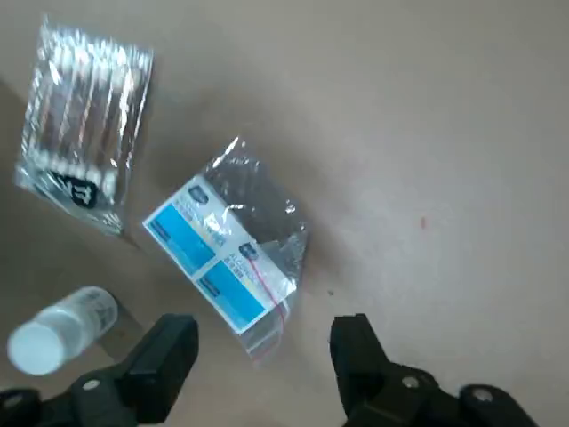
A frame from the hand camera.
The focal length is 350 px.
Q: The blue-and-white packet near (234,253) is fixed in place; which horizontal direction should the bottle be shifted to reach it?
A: right
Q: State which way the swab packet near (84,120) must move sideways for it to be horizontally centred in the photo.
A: right
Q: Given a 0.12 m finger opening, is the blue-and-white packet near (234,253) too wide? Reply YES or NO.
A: NO
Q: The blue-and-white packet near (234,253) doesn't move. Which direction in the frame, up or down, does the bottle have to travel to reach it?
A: up
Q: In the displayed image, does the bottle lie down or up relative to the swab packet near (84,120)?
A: down
